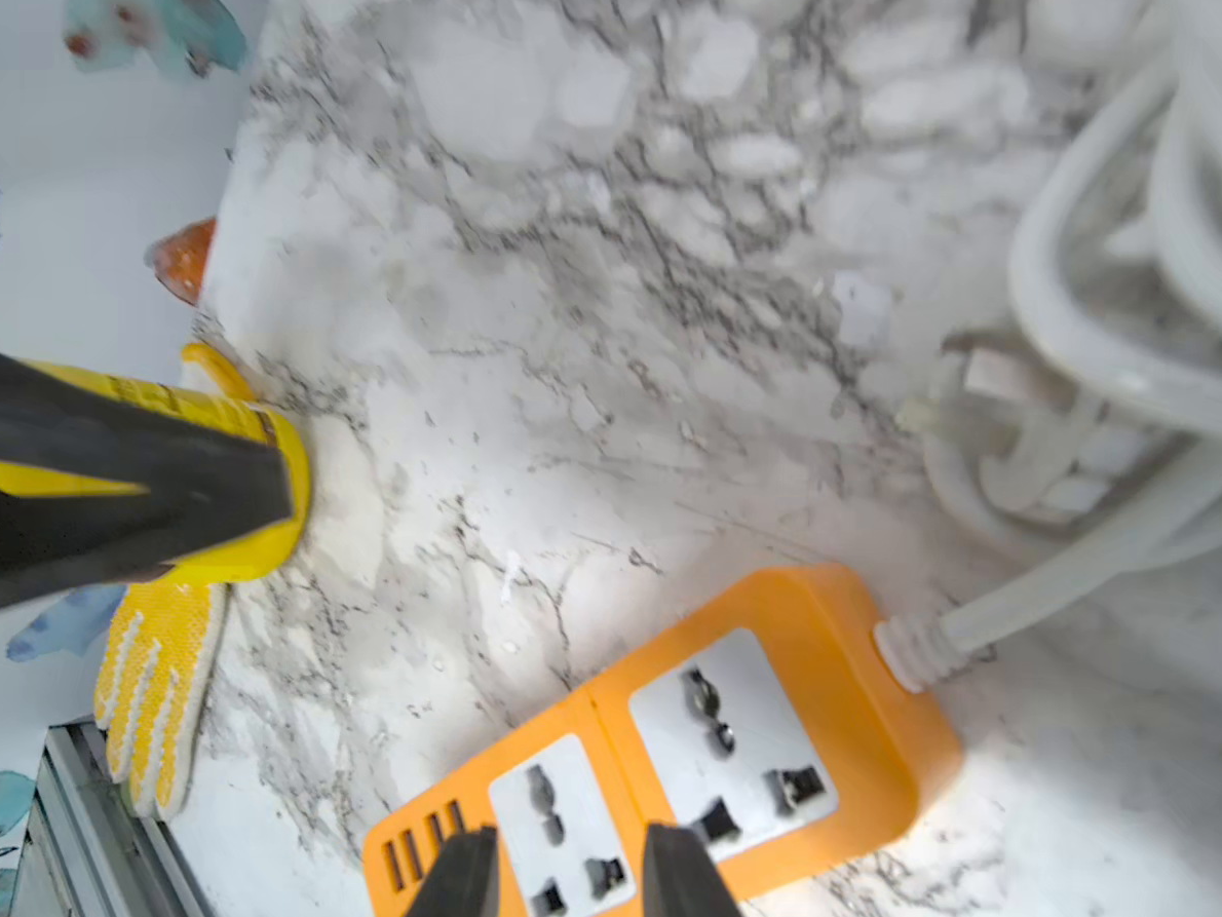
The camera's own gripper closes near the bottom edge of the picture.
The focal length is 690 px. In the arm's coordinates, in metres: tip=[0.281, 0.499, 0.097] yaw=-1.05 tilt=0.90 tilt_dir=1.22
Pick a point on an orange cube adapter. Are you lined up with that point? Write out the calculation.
Orange cube adapter: pixel (754, 734)
Going straight down, the gripper lands at: (724, 803)
Offset right in the image: about 0.006 m
Offset up in the image: about 0.013 m
Image right, in the arm's axes = (cos(yaw), sin(yaw)) = (cos(-1.05), sin(-1.05)) = (0.498, -0.867)
Image up, in the arm's axes = (-sin(yaw), cos(yaw)) = (0.867, 0.498)
Move = offset right * image right + offset up * image up = 0.006 * (0.498, -0.867) + 0.013 * (0.867, 0.498) = (0.014, 0.001) m
Target = tip + move = (0.281, 0.499) + (0.014, 0.001) = (0.295, 0.500) m
Distance to move = sqrt(0.014^2 + 0.001^2) = 0.014 m
Lined up (within 0.02 m)? 0.014 < 0.02, so yes
